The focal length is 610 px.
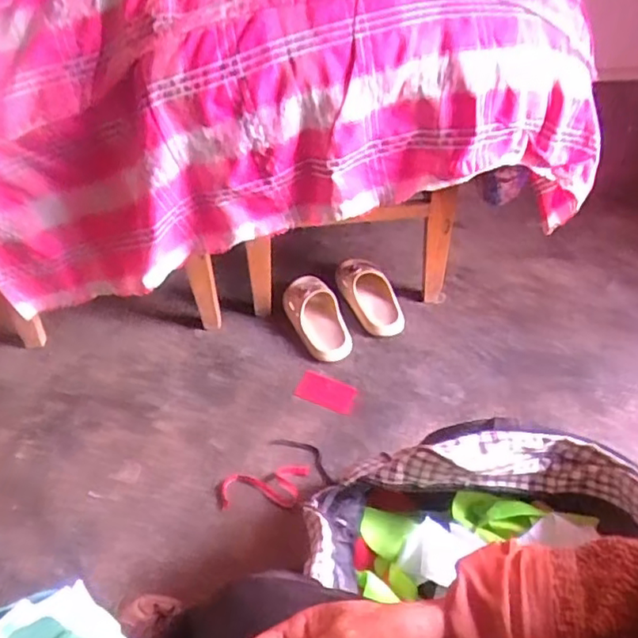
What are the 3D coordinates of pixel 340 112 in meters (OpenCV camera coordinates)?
(0.029, -0.274, 0.813)

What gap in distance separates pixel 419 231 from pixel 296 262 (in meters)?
0.301

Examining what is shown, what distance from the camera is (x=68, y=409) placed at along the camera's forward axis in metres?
1.065

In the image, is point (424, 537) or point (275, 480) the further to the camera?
point (275, 480)

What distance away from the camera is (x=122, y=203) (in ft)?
3.108

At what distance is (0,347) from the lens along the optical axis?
1.186 m

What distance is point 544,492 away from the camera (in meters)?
0.803

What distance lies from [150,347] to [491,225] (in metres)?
0.779

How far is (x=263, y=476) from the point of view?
967 millimetres

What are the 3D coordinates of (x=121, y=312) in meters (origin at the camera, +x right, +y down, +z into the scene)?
(-0.398, -0.014, 1.237)

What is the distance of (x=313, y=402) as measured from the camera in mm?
1063

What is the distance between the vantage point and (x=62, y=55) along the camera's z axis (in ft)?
2.781

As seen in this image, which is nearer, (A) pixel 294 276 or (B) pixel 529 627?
(B) pixel 529 627

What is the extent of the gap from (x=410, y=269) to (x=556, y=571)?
1.042 meters

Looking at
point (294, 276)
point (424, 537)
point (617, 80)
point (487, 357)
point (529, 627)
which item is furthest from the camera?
point (617, 80)

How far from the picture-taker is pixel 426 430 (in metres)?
1.042

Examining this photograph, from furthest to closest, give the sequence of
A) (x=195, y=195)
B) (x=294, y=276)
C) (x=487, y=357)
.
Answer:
(x=294, y=276) → (x=487, y=357) → (x=195, y=195)

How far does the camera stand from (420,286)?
131.6 cm

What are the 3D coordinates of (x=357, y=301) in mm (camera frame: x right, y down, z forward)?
(76, -35, 1208)

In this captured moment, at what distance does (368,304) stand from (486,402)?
291mm

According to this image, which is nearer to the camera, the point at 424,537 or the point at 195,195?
the point at 424,537

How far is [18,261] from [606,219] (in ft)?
3.997

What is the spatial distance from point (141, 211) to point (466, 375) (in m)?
0.626
